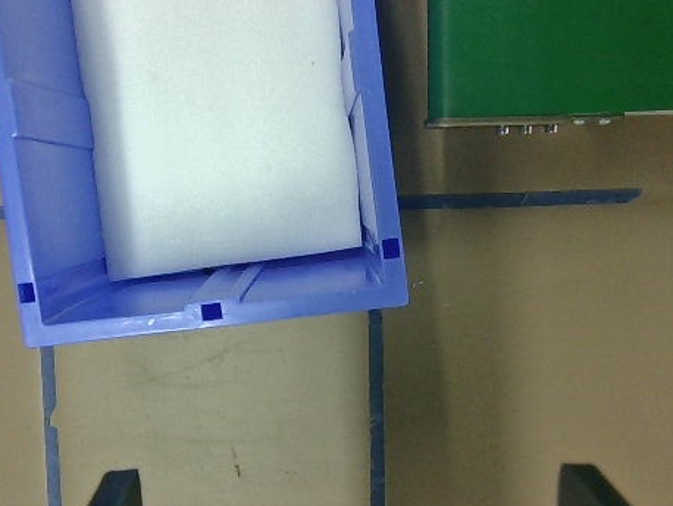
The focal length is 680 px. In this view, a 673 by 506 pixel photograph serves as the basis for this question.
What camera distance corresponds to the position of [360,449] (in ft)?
1.64

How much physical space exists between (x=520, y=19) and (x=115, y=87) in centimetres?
25.3

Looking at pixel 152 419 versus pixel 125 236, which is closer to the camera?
pixel 125 236

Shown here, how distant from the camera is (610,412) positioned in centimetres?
49.6

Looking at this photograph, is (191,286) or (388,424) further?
(388,424)

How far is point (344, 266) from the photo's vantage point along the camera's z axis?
0.42 m

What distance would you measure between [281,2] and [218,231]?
152 mm

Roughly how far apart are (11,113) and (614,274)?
15.64 inches

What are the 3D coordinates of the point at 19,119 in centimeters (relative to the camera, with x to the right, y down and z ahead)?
(-16.5, -6.9, 34.4)

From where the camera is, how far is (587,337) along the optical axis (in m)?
0.49

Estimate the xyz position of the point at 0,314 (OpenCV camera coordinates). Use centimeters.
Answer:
(-24.7, 4.5, 48.7)

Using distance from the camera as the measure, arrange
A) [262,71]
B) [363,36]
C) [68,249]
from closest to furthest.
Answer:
[363,36] < [68,249] < [262,71]

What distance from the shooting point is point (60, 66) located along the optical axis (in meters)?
0.40

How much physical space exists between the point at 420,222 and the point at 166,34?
212 millimetres

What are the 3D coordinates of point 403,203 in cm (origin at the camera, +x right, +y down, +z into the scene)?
(4.6, -3.4, 47.8)

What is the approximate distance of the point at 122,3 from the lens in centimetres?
42.6

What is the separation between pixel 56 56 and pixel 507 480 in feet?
1.37

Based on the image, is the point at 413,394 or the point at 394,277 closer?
the point at 394,277

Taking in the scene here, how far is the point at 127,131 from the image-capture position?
17.10 inches

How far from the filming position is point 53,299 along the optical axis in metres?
0.36

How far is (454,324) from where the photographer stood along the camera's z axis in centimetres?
48.8

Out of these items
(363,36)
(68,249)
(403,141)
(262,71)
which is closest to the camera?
(363,36)

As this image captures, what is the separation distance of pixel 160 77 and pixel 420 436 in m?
0.31
